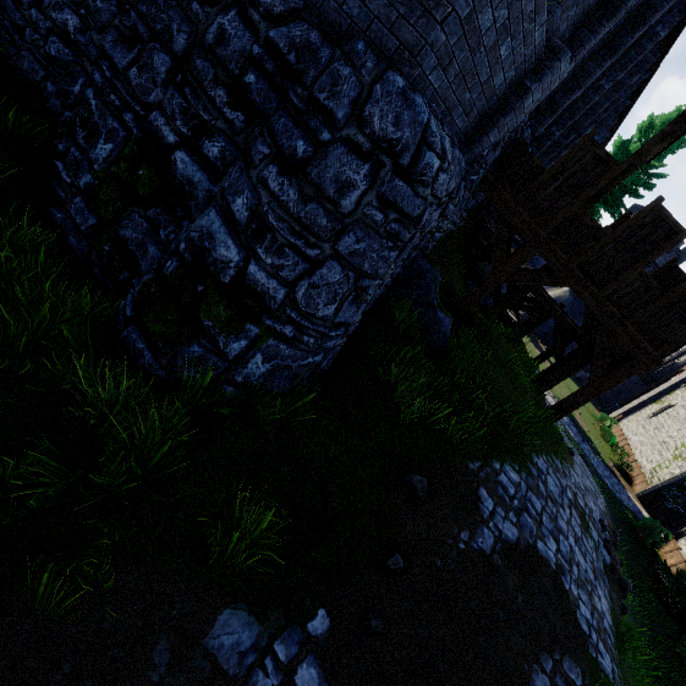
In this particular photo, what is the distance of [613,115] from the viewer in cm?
1896

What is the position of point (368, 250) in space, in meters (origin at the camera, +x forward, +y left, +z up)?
(4.56, -0.31, 1.10)

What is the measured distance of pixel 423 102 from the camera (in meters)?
4.62

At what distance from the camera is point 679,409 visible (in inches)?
1243

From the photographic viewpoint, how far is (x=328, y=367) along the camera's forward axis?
609cm

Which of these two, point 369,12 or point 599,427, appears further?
point 599,427

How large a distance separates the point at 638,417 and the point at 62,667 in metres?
43.5

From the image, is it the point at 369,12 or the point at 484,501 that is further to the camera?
the point at 484,501

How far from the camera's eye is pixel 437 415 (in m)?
6.74

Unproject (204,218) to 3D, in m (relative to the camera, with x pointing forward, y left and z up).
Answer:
(4.61, 1.60, 1.46)

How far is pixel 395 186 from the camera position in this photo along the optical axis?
4.27 meters

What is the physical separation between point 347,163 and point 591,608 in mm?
7576

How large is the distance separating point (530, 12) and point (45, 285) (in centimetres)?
681

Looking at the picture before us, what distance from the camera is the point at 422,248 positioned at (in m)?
8.20

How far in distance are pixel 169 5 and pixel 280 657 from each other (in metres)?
7.55

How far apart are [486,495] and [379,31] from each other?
6425mm

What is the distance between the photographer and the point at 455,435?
21.7 ft

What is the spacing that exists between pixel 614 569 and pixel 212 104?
10.9m

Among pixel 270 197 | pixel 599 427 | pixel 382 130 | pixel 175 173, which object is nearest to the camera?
pixel 382 130

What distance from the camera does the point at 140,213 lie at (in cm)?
541

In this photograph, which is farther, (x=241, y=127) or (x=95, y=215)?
(x=95, y=215)

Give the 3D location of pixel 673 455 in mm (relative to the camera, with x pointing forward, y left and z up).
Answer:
(27540, -24041, -8164)

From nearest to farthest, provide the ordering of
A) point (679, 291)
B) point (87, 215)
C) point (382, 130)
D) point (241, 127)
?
point (382, 130) → point (241, 127) → point (87, 215) → point (679, 291)
